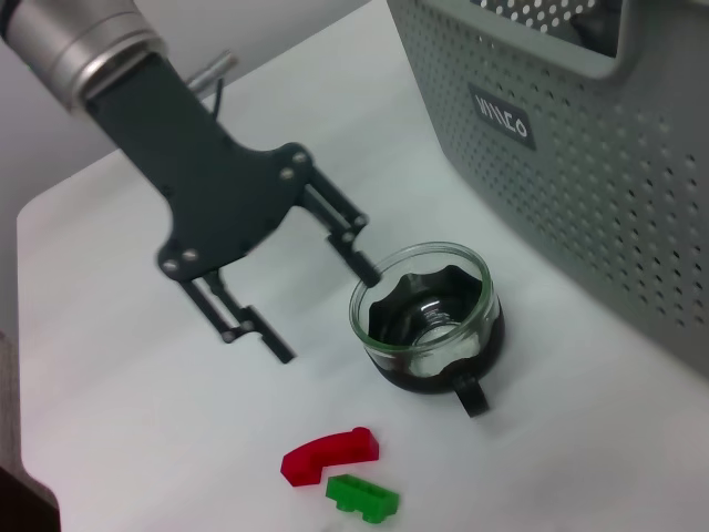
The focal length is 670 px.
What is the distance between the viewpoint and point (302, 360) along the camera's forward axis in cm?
40.9

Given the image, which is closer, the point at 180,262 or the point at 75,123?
the point at 180,262

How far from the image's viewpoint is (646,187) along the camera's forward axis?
0.823ft

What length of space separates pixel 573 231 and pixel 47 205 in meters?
0.586

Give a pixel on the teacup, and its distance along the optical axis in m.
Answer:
(431, 315), 0.381 m

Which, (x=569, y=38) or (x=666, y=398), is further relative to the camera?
(x=569, y=38)

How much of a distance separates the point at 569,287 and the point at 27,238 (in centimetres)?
54.5

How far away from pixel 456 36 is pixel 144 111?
0.152 metres

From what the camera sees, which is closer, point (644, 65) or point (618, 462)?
point (644, 65)

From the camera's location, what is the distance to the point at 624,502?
28.1 centimetres

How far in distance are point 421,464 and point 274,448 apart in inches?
3.46

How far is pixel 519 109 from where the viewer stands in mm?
305

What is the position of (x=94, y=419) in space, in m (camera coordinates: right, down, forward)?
(-0.175, 0.099, 0.445)

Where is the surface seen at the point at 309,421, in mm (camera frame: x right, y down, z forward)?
(-29, 85, 374)

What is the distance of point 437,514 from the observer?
308mm

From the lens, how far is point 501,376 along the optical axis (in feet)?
1.140

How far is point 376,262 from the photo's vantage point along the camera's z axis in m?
0.448

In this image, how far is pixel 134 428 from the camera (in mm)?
425
